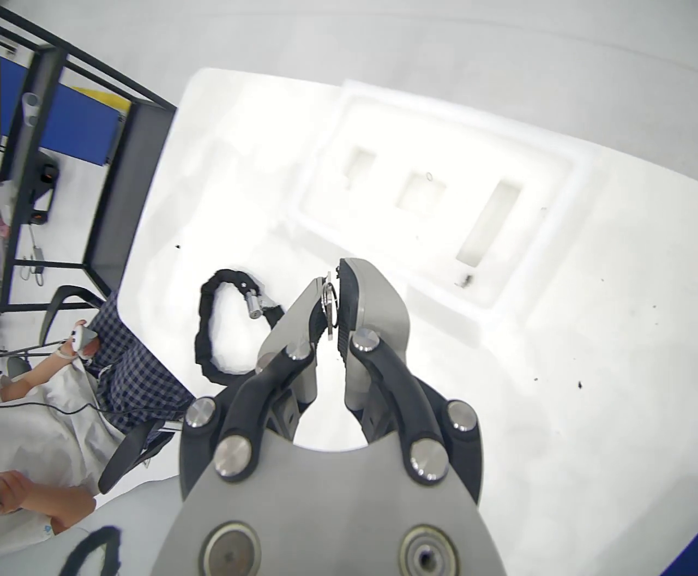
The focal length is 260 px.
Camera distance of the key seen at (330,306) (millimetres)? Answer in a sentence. The estimated depth of the key seen at (330,306) from the camera is 104 mm.
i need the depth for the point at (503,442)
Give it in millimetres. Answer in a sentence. The distance from the camera to the point at (503,442) is 291 mm.
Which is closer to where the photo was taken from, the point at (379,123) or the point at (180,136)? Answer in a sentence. Depth-wise, of the point at (379,123) and the point at (180,136), the nearer is the point at (379,123).
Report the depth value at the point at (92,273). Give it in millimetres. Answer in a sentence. The camera is separated from the point at (92,273) by 1079 mm.
